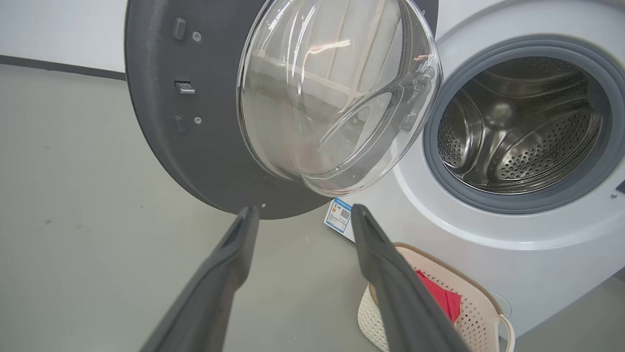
Operator: Between the surface at (558, 143) and the surface at (56, 174), how much farther out is the latter, in cm? No need to be exact.
Robot: around 11 centimeters
Operator: Between the surface at (338, 37) and the surface at (479, 102), how much farther out is the latter, in cm? No need to be exact.
Robot: around 49 centimeters
Operator: Between the surface at (323, 159) and the surface at (575, 201), how much farther out is the latter, in cm? No need to be exact.
Robot: around 14 centimeters
Operator: In this picture, how far from the camera is the door seen at (204, 122), in cm? No need to be exact.
Robot: around 24 centimeters
Operator: i need the depth for the surface at (240, 107)
Answer in cm. No need to be exact.
Robot: around 25 centimeters
Operator: Measure the straight-line distance from the door seen at (204, 122) to the surface at (479, 102). Answer in cm. No need to be exact.
Robot: around 82 centimeters
Operator: Roughly how far is the surface at (558, 143) from the surface at (240, 107) in the actual scene, in cm? No need to be exact.
Robot: around 77 centimeters
